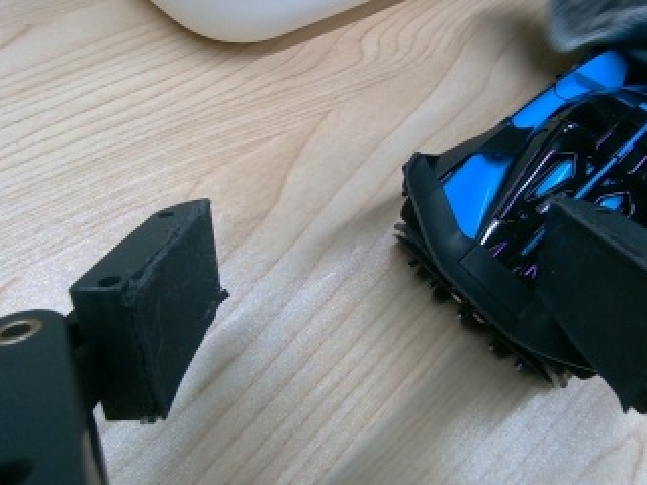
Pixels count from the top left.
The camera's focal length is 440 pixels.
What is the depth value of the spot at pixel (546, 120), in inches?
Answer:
4.9
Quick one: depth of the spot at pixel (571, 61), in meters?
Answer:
0.195
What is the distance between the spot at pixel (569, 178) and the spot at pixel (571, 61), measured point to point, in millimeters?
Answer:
117
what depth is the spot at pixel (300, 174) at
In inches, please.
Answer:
5.6
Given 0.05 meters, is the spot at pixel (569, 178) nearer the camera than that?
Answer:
no
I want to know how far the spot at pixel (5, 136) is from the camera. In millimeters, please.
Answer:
138
